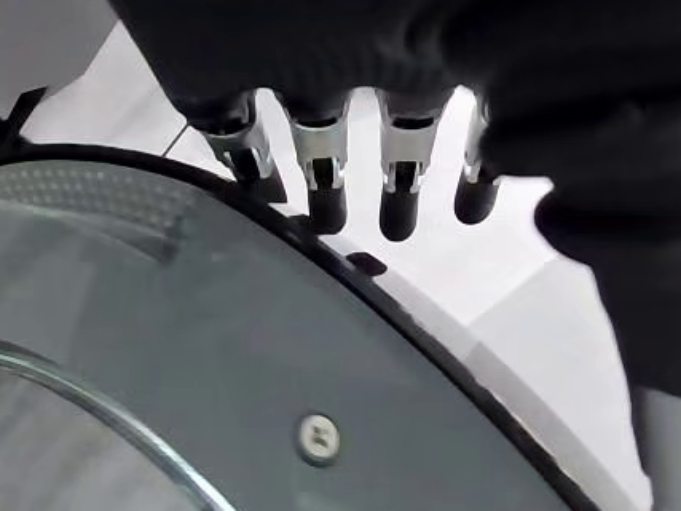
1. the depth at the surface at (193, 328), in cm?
Its depth is about 8.2 centimetres.
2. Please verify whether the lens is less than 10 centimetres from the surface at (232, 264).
yes
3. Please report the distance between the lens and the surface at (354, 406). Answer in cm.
Around 7.3 centimetres.
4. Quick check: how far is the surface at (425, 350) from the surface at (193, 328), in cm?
That's roughly 3.9 centimetres.
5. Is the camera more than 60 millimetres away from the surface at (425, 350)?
yes
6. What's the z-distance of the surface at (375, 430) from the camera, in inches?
Roughly 2.8 inches.
